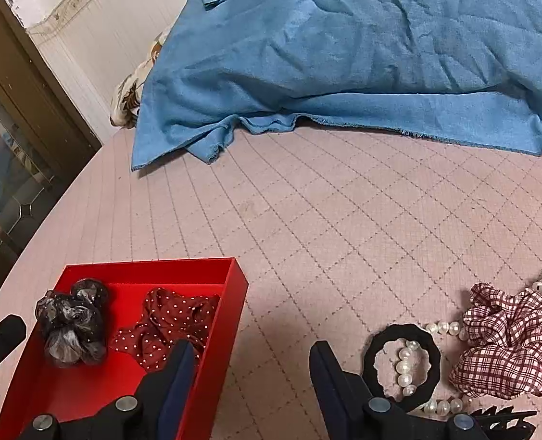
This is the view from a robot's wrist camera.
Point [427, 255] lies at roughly 22.1cm from the camera.
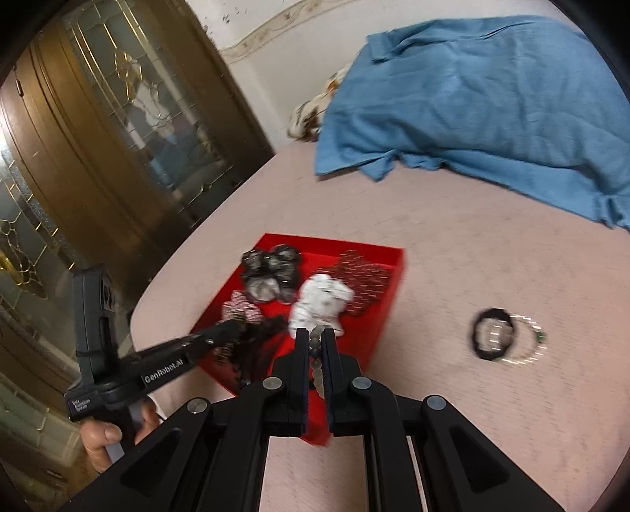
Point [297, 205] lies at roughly 50.2cm from the camera.
